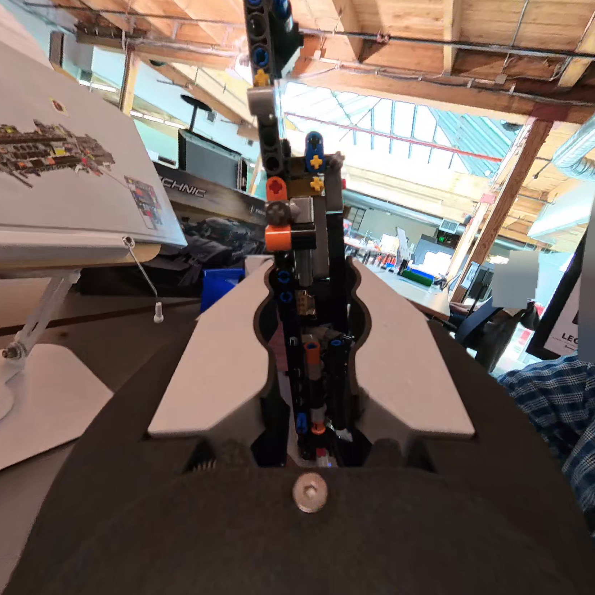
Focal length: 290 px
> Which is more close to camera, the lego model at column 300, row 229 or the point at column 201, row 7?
the lego model at column 300, row 229
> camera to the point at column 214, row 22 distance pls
~3.81m
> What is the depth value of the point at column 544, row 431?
~0.34m
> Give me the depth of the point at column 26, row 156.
~0.25m
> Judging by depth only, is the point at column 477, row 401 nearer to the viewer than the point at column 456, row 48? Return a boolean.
true
